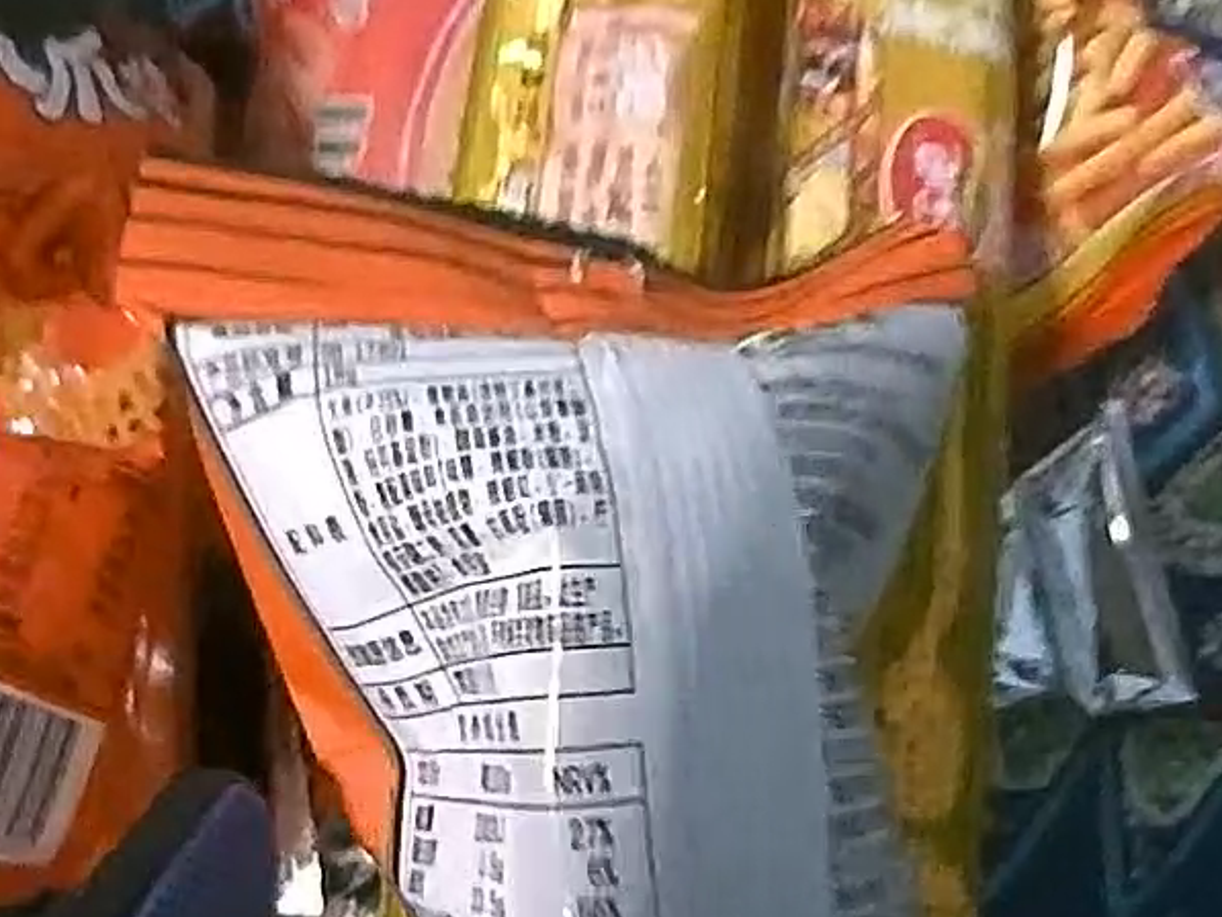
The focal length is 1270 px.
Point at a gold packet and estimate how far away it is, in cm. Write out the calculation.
Pixel: (619, 91)
Edge pixels: (483, 6), (775, 50)
Apparent size = √((775 − 483)² + (50 − 6)²) = 295 px
Real size ≈ 3.9 cm
Depth = focal length × real size ÷ apparent size = 1270 × 3.9 ÷ 295 = 16.8 cm
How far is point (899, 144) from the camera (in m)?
0.15
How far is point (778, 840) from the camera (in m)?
0.09
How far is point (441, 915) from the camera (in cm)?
9.5
